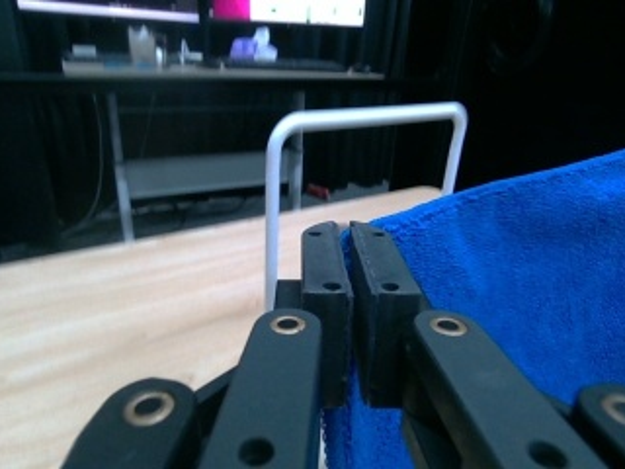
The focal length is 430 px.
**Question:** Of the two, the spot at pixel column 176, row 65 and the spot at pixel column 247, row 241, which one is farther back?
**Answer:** the spot at pixel column 176, row 65

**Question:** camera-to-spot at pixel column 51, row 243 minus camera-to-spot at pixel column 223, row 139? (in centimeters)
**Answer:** Just about -65.5 cm.

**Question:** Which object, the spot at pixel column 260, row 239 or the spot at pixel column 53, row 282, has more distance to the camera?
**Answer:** The spot at pixel column 260, row 239 lies farther out.

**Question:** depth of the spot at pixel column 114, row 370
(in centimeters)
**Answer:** Somewhere near 30.9 cm.

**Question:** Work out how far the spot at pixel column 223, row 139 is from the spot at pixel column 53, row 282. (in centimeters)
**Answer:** It's about 177.4 cm.

